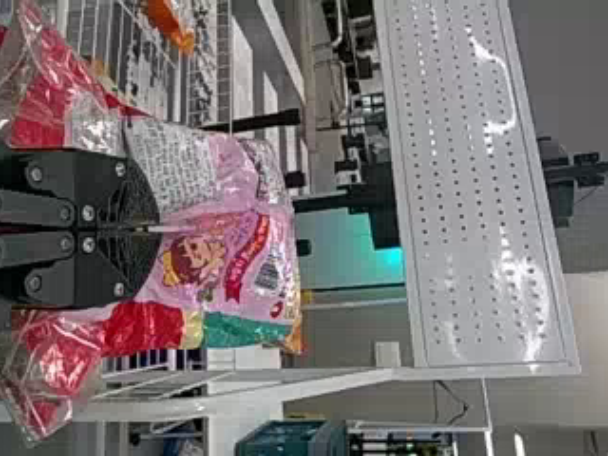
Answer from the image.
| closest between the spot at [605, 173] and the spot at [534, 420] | spot at [605, 173] |
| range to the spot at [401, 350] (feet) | 6.8 |
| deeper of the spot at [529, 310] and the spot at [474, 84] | spot at [474, 84] |
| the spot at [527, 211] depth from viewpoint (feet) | 1.8 |
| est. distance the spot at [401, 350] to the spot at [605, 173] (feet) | 3.9 |
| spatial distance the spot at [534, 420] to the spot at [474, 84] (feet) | 6.1 |
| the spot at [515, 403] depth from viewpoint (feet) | 6.2 |
